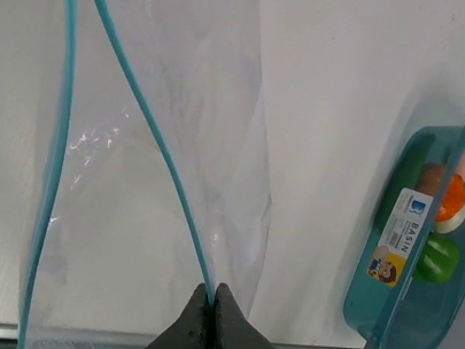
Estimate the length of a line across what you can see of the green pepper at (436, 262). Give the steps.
True size ≈ 6.9 cm
Endpoints: (429, 281), (447, 239)
Apparent size = sqrt((447 - 429)^2 + (281 - 239)^2) = 46 px
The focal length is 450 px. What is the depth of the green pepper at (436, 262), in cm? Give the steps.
Depth = focal length * true size / apparent size = 450 * 6.9 / 46 = 67.5 cm
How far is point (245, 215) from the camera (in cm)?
45.8
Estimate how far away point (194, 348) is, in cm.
9.3
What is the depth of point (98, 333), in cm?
39.4
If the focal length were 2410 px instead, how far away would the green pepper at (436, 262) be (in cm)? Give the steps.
Depth = focal length * true size / apparent size = 2410 * 6.9 / 46 = 361.5 cm
